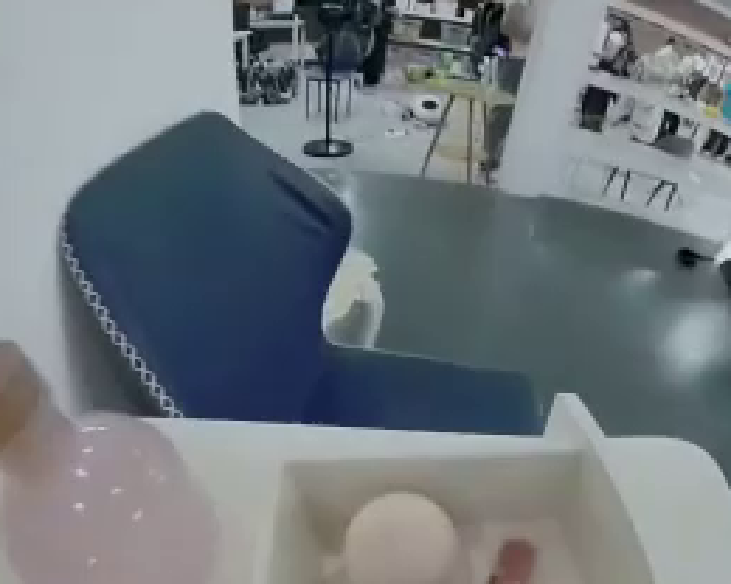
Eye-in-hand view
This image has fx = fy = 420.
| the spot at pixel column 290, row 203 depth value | 56.2 centimeters. |
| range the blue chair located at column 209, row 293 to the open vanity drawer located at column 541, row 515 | 34.5 centimeters. |
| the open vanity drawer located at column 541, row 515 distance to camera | 13.4 centimeters. |
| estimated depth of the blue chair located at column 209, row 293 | 39.8 centimeters. |
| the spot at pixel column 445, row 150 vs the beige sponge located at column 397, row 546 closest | The beige sponge located at column 397, row 546. |
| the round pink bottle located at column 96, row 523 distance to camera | 11.8 centimeters. |
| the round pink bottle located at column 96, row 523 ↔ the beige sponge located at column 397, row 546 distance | 9.9 centimeters. |
